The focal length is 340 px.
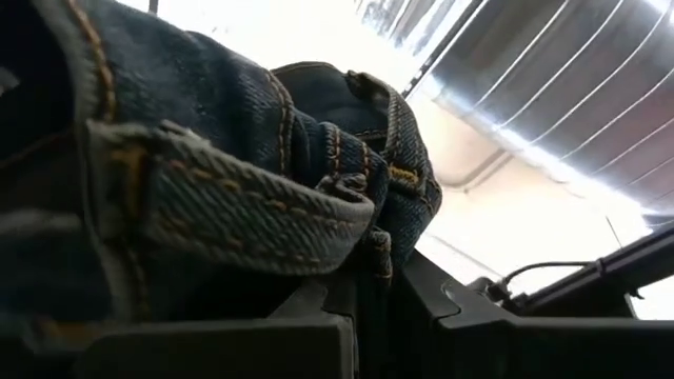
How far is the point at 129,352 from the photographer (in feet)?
0.117

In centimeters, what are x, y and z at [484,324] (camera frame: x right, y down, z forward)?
(1.8, 1.6, 4.2)

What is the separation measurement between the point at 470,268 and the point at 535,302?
3.472 feet

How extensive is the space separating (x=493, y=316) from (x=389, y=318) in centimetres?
3.1

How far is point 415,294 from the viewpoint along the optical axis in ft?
0.220

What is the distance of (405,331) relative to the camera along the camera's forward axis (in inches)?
2.84

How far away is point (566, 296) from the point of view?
378 millimetres

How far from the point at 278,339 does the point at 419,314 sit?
0.120 ft

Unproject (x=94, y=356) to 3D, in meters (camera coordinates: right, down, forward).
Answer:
(-0.026, 0.017, 0.036)

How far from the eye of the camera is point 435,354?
0.056m

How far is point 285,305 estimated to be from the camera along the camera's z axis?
2.44 inches

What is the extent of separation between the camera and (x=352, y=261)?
0.081 m

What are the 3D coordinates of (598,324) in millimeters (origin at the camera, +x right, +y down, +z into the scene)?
(27, 14, 35)

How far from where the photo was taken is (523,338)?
0.035 m

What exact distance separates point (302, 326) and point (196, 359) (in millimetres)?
12

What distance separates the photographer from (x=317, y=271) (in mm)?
78

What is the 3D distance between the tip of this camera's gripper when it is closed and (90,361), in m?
0.082

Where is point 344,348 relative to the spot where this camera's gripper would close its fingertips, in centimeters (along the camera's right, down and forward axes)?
(-1.0, -0.3, -7.4)

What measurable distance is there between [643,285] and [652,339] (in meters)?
0.398

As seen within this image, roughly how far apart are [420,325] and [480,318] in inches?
0.45
